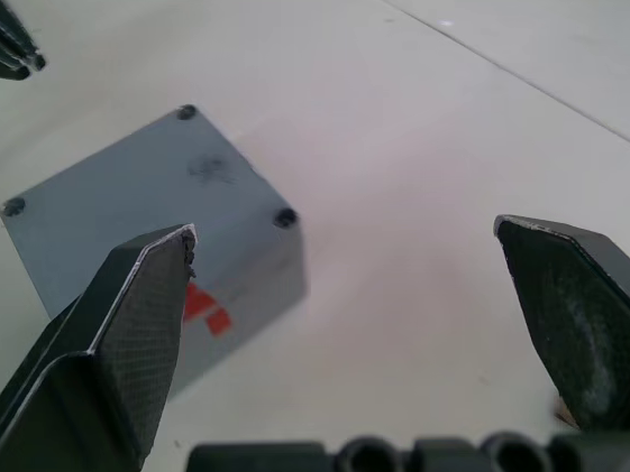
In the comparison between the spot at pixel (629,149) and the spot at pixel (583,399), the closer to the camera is the spot at pixel (583,399).
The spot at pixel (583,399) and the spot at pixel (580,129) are 20.2 centimetres apart.
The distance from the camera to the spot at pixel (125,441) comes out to 6.7 centimetres.
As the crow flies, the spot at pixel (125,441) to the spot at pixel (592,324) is 7.5 centimetres.
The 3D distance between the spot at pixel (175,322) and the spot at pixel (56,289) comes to 6.7 centimetres.
